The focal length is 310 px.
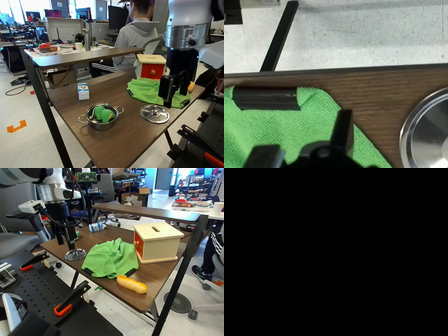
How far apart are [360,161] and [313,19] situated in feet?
2.580

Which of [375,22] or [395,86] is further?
[375,22]

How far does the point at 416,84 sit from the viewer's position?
0.225 metres

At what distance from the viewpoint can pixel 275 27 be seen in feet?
3.376

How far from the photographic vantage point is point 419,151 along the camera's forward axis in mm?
236

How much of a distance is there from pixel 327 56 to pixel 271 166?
915 millimetres

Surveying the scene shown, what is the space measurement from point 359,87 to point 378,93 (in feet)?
0.051

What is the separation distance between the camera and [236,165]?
271 millimetres

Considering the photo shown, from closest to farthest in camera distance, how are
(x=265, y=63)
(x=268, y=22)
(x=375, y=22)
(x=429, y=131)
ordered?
(x=429, y=131) → (x=265, y=63) → (x=375, y=22) → (x=268, y=22)

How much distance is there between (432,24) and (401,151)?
2.403 ft

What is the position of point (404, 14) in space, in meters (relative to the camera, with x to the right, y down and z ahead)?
(0.204, -0.208, 0.905)

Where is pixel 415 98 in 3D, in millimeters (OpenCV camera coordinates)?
(59, 11, 228)

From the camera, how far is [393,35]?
0.938 meters

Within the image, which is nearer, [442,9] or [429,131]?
[429,131]

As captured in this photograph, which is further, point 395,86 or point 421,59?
point 421,59

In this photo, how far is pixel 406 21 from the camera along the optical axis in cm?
91.2

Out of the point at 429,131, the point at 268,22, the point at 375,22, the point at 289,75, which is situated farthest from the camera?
the point at 268,22

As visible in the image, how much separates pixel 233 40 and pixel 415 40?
59.0 cm

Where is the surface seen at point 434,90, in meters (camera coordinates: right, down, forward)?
(0.072, 0.005, 0.222)

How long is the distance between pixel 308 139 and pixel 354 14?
74.0 cm

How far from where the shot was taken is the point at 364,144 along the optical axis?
0.246 metres

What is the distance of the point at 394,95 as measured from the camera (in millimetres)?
232

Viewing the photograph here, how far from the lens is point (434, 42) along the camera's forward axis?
911 millimetres
